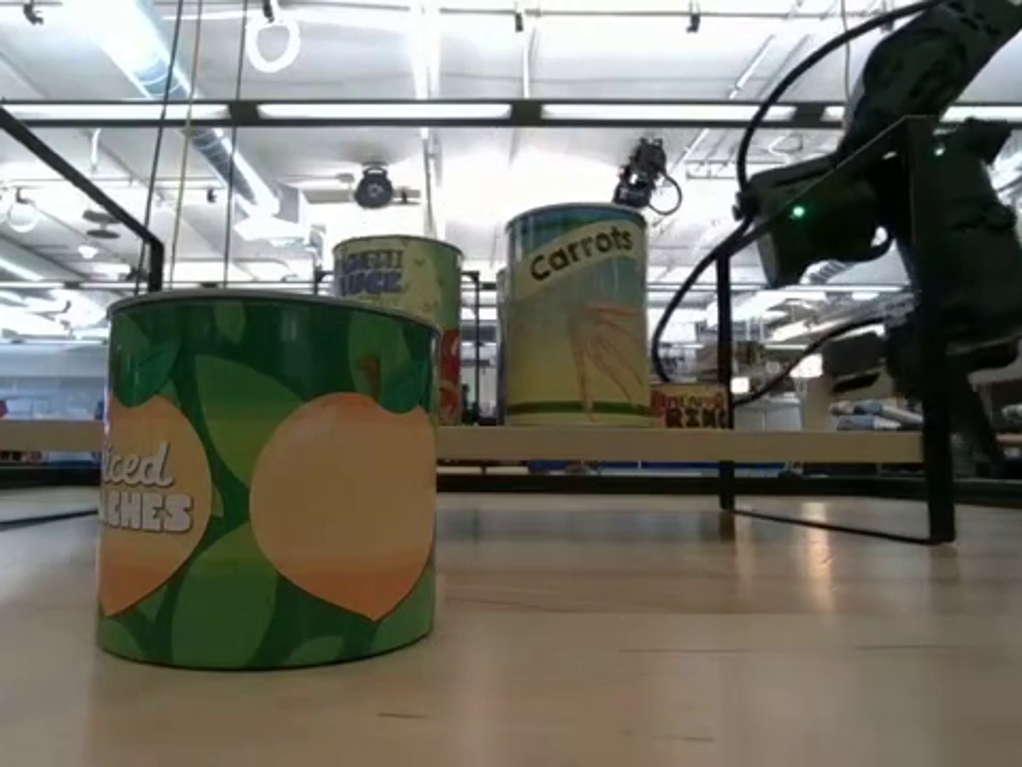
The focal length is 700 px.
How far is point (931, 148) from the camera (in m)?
0.419
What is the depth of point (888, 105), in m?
0.410
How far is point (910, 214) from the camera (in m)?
0.419
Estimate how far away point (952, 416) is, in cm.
39.7
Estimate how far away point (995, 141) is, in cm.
42.5
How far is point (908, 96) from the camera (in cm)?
41.3
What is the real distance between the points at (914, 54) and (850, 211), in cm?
9.5
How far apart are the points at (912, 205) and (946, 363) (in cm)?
10.3
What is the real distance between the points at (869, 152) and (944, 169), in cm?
4.2
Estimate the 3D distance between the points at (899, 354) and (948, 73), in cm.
16.9
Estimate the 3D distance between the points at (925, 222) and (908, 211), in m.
0.014
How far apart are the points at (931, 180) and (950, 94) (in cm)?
5.2
